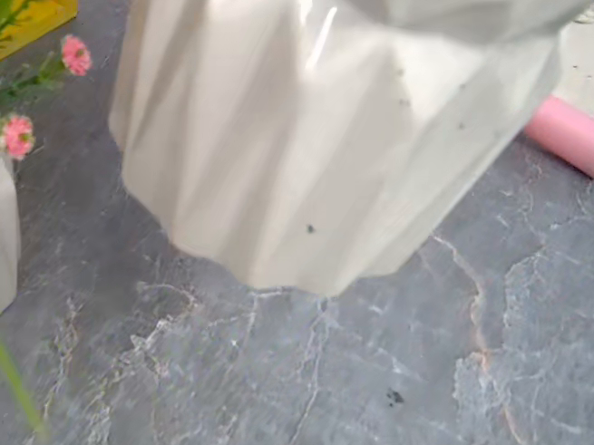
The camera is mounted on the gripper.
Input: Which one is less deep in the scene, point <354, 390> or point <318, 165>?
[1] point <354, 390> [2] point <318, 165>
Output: 2
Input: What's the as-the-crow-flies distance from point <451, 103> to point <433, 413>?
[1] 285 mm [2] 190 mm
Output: 2
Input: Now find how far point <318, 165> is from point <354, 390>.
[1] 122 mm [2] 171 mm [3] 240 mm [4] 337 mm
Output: 2
